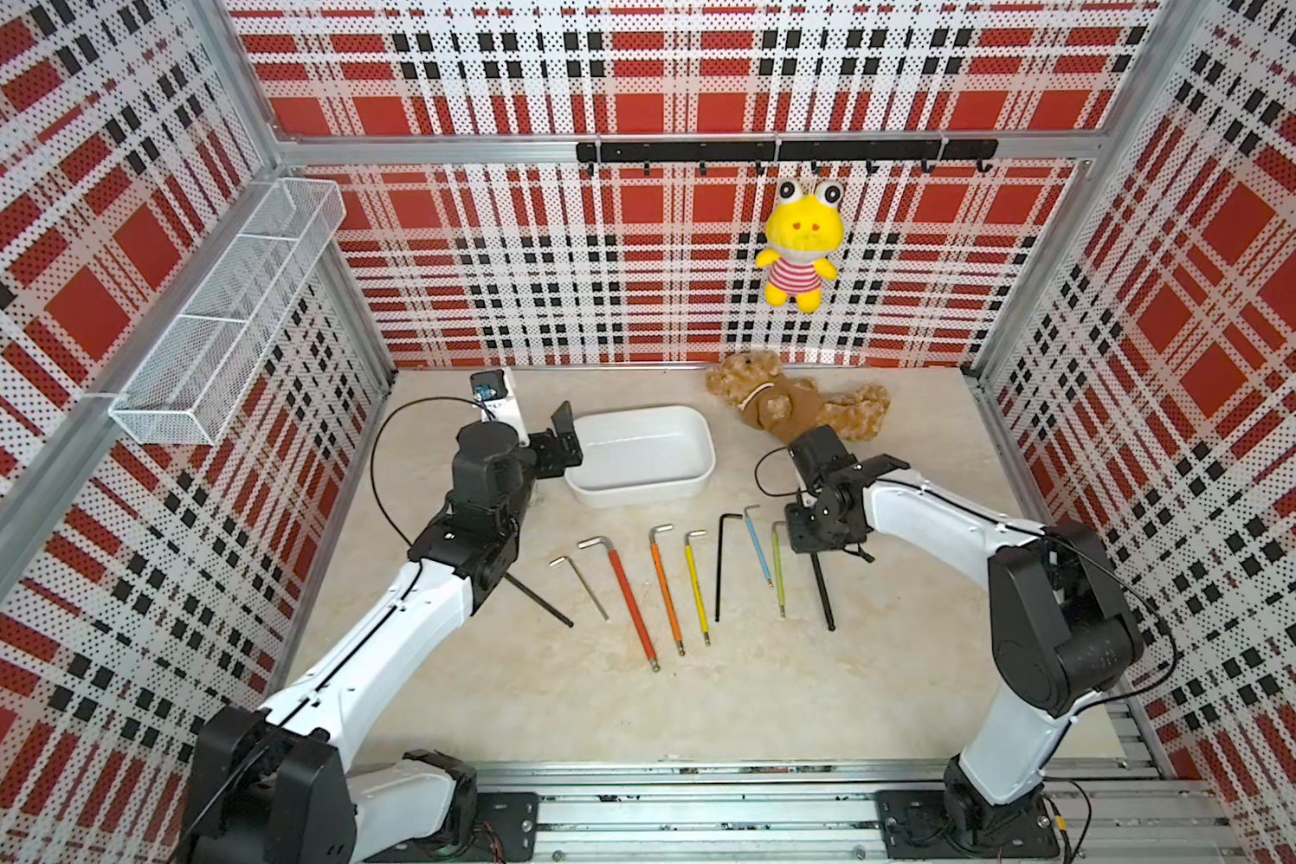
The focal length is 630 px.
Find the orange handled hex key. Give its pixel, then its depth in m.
(666, 589), 0.944 m
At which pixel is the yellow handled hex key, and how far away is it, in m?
(695, 578), 0.959 m
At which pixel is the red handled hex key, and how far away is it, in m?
(620, 574), 0.959 m
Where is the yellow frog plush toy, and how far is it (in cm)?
(803, 226), 93.0 cm
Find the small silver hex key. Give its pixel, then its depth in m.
(563, 557), 0.977 m
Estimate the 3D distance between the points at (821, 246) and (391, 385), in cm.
85.0
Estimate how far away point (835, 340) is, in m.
1.260
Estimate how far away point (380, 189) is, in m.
0.983
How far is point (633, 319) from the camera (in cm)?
122.2
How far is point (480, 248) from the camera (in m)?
1.077
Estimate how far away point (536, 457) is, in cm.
72.6
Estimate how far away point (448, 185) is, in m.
0.981
